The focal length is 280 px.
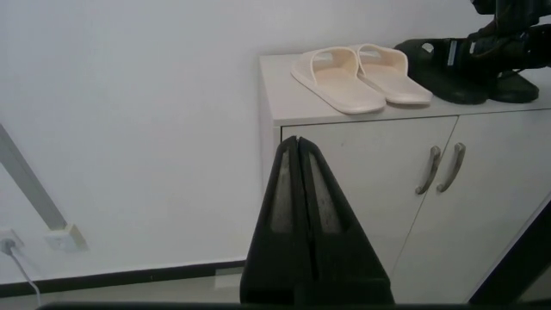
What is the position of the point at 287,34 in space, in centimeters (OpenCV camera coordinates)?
(2.3, -23.5, 53.8)

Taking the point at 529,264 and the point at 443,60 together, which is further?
the point at 529,264

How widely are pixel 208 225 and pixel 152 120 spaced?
1.105ft

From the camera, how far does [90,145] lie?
604 millimetres

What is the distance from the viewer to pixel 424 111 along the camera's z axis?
347 mm

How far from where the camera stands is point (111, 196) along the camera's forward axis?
68.3 centimetres

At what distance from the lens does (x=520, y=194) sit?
0.47 m

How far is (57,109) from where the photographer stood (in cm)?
55.5

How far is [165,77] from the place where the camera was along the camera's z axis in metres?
0.55

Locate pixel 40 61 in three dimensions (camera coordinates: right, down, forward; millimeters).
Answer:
(-429, -174, 506)

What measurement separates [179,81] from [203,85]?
4.7 cm

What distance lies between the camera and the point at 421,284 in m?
0.63

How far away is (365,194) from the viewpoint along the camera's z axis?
0.41m

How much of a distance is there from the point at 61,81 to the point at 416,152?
634 millimetres

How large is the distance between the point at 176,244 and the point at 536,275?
0.92 metres

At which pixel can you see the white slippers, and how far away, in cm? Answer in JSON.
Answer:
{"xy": [362, 72], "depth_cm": 39.0}

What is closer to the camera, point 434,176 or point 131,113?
point 434,176
